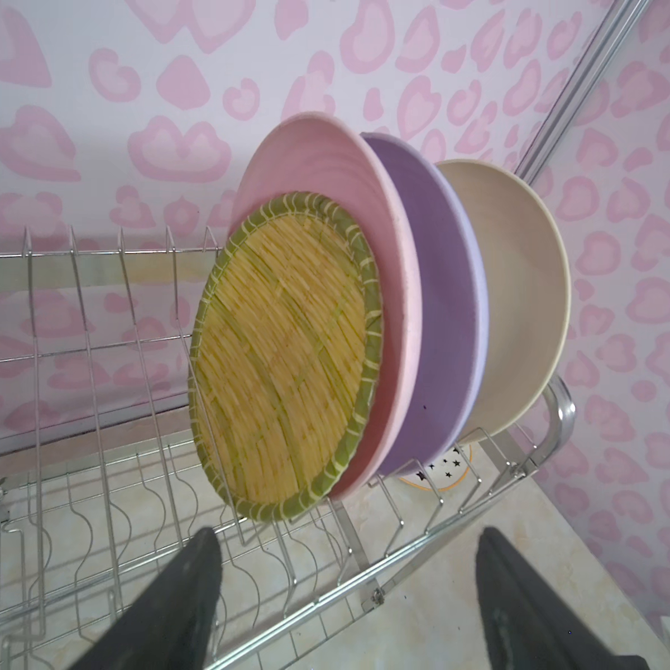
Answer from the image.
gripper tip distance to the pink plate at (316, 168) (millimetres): 160
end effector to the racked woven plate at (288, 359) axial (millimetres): 120
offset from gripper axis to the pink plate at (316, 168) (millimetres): 15 to the left, 73 up
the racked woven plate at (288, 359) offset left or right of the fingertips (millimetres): 33 to the left
